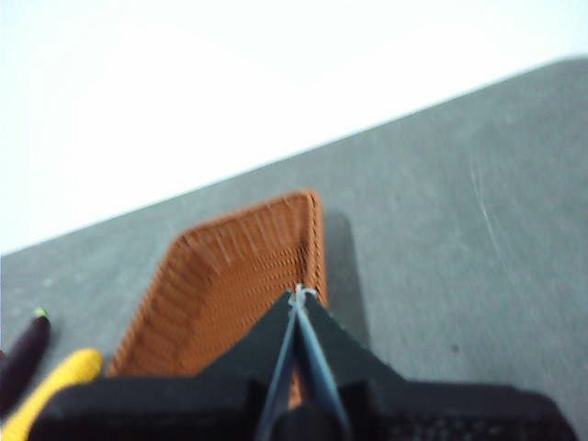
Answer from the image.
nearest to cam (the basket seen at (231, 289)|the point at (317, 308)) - the point at (317, 308)
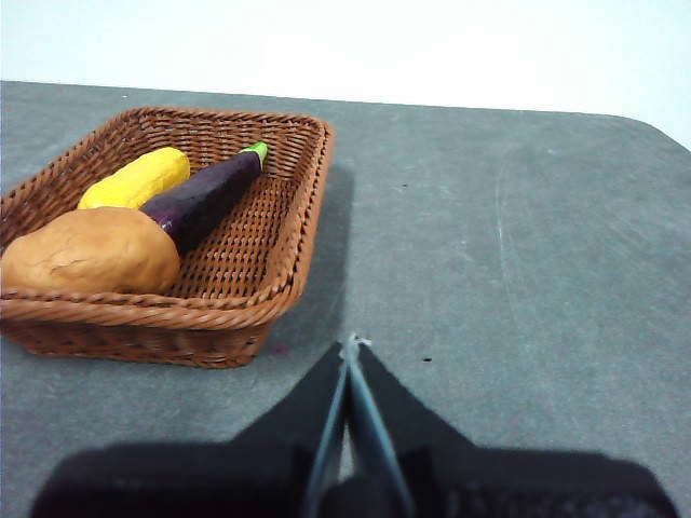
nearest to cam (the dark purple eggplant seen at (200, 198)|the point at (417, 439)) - the point at (417, 439)
